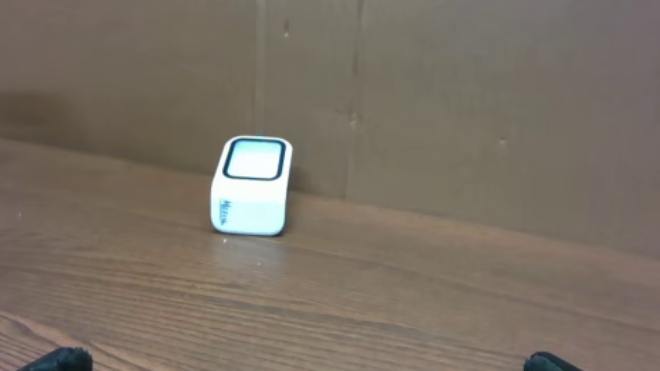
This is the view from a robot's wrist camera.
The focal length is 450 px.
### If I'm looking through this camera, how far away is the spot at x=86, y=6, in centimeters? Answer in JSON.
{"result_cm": 69}

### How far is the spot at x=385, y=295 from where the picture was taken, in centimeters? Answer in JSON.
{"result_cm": 44}

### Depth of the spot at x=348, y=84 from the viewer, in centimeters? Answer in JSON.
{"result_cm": 61}

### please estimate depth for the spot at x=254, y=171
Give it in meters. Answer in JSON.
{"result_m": 0.55}

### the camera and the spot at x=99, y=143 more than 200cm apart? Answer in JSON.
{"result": false}

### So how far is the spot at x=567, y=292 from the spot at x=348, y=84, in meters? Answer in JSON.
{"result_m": 0.36}

